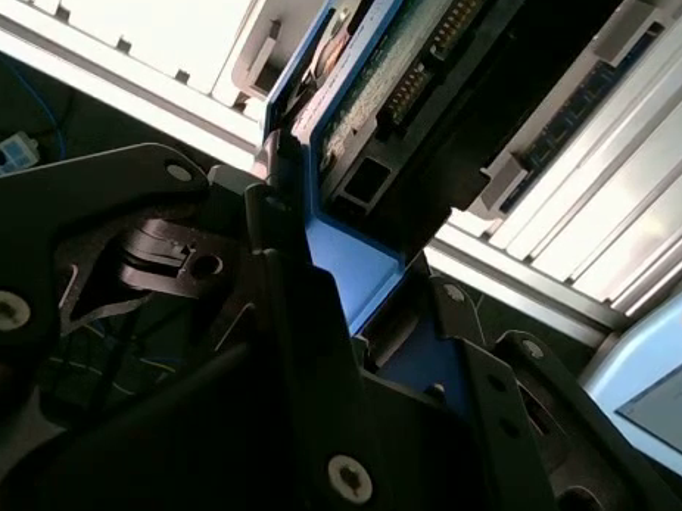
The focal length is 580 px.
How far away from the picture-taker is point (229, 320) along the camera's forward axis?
0.10 metres

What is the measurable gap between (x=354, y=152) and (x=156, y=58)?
0.27 m

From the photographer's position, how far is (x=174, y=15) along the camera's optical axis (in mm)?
340

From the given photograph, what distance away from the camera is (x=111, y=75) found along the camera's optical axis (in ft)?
1.18

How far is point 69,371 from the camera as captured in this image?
157.6cm

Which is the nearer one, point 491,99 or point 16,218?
point 16,218

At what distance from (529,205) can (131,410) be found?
39.2cm

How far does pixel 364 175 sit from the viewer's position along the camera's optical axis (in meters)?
0.13

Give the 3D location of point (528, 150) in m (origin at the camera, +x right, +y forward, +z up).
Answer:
(0.120, 0.386, 0.068)

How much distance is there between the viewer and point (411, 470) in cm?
8.1

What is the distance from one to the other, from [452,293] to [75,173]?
0.263 feet

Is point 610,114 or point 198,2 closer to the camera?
point 198,2

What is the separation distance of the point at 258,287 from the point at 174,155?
3.9 centimetres

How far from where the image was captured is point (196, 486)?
0.208 ft

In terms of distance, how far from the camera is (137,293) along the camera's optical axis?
113 millimetres

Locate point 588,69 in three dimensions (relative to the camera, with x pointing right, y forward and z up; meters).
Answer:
(0.150, 0.363, 0.113)

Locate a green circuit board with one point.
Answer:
(411, 33)

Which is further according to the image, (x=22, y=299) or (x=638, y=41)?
(x=638, y=41)
